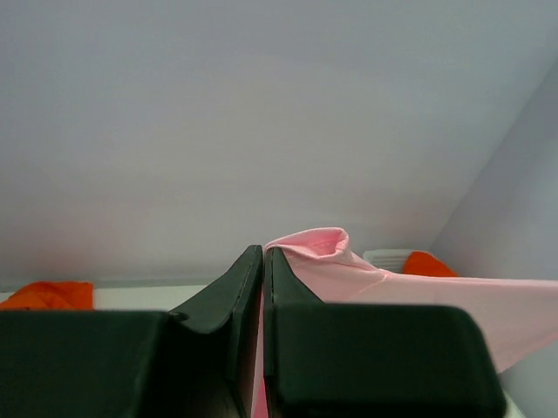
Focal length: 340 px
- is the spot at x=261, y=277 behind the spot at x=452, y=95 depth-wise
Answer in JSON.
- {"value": false}
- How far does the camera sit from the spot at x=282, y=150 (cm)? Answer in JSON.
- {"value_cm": 70.9}
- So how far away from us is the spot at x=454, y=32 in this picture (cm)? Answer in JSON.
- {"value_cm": 65.5}
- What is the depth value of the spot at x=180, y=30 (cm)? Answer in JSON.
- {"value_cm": 52.4}
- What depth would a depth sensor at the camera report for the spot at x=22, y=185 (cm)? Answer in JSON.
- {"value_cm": 59.9}
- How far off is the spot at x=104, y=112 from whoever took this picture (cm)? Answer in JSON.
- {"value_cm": 56.4}
